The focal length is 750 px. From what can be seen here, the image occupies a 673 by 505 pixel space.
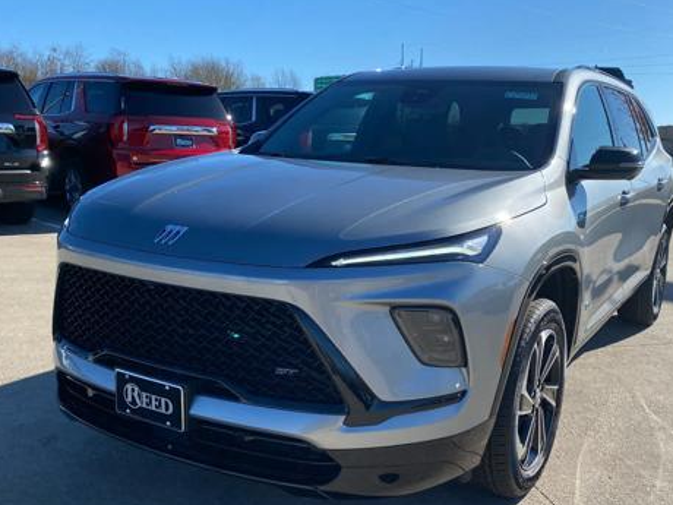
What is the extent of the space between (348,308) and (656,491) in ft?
6.17

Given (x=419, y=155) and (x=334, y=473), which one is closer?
(x=334, y=473)

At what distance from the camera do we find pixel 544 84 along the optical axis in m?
3.94

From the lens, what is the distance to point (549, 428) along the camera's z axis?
3.31 meters

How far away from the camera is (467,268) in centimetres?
251

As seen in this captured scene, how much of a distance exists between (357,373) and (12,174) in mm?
7168

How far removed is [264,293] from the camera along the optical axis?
2.36m

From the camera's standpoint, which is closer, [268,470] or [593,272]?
[268,470]

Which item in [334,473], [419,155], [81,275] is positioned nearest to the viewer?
[334,473]

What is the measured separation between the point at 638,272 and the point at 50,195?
8428 mm

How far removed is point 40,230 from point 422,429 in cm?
792

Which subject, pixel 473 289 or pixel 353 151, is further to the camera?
pixel 353 151

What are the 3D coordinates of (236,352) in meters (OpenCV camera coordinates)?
(-0.33, 0.33, 2.47)

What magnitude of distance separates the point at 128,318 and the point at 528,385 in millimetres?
1611

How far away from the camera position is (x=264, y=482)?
2.45 meters

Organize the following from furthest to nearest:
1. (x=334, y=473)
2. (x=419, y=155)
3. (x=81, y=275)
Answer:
(x=419, y=155)
(x=81, y=275)
(x=334, y=473)

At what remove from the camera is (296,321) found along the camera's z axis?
236 cm

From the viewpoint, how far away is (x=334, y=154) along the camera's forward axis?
3860 millimetres

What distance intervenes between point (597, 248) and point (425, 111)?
1.14 m

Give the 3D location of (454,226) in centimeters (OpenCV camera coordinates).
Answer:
(41, -9, 259)

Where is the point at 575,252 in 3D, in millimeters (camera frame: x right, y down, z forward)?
(1083, 0, 3348)

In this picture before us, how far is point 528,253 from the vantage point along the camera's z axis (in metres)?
2.82

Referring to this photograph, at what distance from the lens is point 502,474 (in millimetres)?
2891
